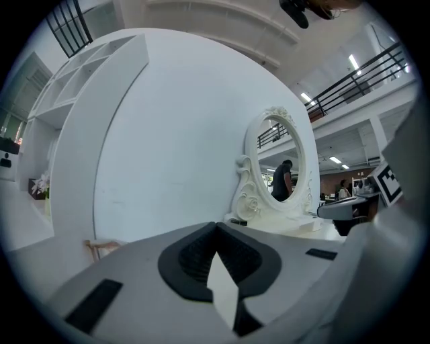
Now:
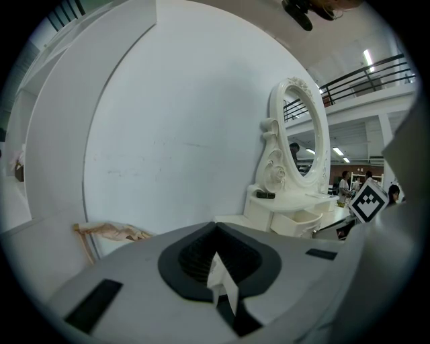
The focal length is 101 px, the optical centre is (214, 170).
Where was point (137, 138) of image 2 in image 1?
[136, 178]
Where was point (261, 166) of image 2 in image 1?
[235, 198]
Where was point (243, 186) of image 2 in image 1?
[221, 214]
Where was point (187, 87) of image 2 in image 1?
[172, 135]
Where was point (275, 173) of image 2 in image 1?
[248, 204]
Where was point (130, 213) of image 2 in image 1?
[131, 234]
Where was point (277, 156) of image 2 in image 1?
[250, 189]
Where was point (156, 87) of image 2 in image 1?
[148, 135]
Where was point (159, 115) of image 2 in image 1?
[152, 160]
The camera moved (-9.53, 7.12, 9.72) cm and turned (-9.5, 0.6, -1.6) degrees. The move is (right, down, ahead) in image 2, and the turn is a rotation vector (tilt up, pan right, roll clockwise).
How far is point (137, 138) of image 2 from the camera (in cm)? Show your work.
Same point in image 1: (136, 178)
Lens distortion: too large to triangulate
Depth ≈ 28.7 cm
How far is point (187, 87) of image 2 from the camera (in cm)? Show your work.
Same point in image 1: (172, 135)
Lens distortion: too large to triangulate
Depth ≈ 31.9 cm
